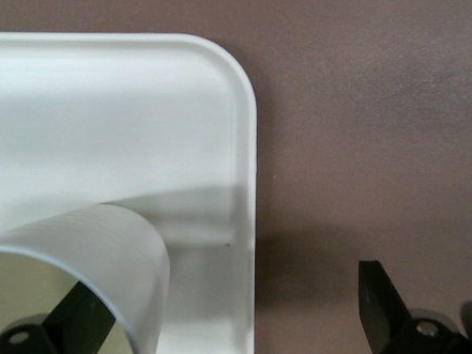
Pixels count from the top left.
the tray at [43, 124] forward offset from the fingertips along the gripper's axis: 2.9cm.
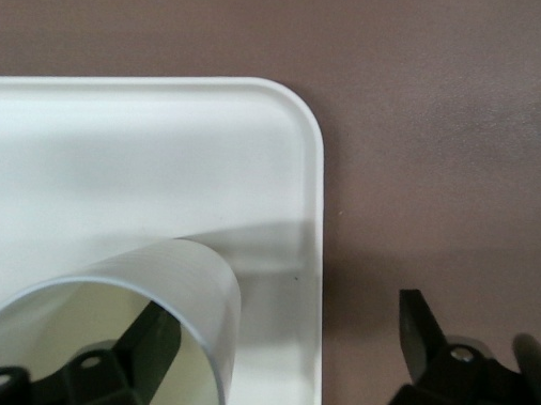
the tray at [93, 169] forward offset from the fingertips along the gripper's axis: 3.9cm.
